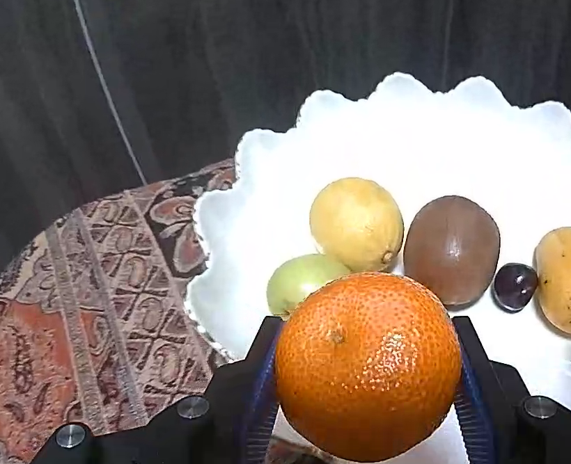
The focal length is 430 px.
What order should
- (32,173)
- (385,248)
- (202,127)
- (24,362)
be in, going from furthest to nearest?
1. (202,127)
2. (32,173)
3. (24,362)
4. (385,248)

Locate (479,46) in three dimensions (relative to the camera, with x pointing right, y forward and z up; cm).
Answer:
(24.5, 47.9, 24.4)

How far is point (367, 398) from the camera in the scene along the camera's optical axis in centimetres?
8.2

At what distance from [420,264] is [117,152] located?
0.344m

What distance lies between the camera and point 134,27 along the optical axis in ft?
1.161

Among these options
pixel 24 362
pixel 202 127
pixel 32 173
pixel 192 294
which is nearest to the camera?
pixel 192 294

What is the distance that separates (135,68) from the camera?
1.251 feet

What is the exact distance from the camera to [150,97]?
0.409m

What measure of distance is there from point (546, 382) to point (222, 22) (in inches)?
16.19

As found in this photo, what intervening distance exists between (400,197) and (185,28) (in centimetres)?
26.5

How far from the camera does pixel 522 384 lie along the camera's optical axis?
0.076m

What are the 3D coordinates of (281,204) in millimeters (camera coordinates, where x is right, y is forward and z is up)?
(-3, 278, 18)

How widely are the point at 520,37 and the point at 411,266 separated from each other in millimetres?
367

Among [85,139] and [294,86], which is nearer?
[85,139]

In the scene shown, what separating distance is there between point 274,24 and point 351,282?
1.274 ft

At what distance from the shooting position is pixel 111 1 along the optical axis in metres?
0.326

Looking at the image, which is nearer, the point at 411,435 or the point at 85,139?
the point at 411,435

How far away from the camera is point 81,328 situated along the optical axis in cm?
27.7

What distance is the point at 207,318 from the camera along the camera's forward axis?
197 mm

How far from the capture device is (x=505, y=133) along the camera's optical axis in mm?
279

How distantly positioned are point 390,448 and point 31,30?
40.7 cm

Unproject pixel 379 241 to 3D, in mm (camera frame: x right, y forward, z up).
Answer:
(51, 231, -5)

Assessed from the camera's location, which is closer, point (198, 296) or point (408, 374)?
point (408, 374)
